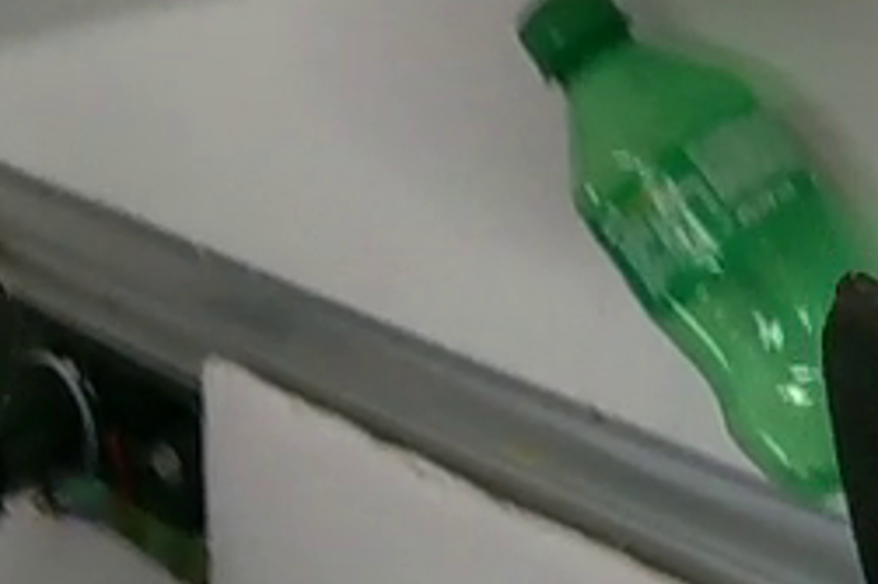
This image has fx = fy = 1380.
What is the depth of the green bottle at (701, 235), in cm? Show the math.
Real size ≈ 5.9 cm
Opposite edges: (632, 283), (811, 161)
Size in the image = √((811 − 632)² + (283 − 161)²) = 217 px
Depth = focal length × real size ÷ size in the image = 1380 × 5.9 ÷ 217 = 37.5 cm
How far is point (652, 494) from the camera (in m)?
0.460
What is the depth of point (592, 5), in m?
0.401
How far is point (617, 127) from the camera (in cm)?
38.3
